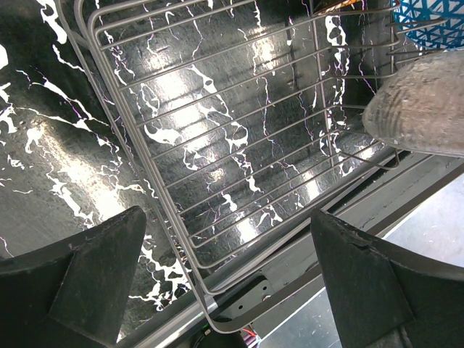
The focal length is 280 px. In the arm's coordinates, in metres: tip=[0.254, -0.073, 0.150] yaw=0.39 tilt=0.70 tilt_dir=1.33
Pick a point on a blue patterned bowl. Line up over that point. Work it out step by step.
Blue patterned bowl: pixel (446, 35)
Where the gripper would land: (165, 154)
Offset right in the image ≈ 0.267 m
Offset up in the image ≈ 0.114 m
Image right, in the arm's axes = (cos(yaw), sin(yaw)) = (cos(0.39), sin(0.39)) = (0.925, 0.380)
Image up, in the arm's axes = (-sin(yaw), cos(yaw)) = (-0.380, 0.925)
Move = offset right × image right + offset up × image up = 0.267 × (0.925, 0.380) + 0.114 × (-0.380, 0.925) = (0.204, 0.207) m
New position = tip + move = (0.254, -0.073) + (0.204, 0.207) = (0.458, 0.134) m
Distance to move = √(0.204² + 0.207²) = 0.291 m
Already lined up (within 0.02 m)? 0.291 ≥ 0.02, so no
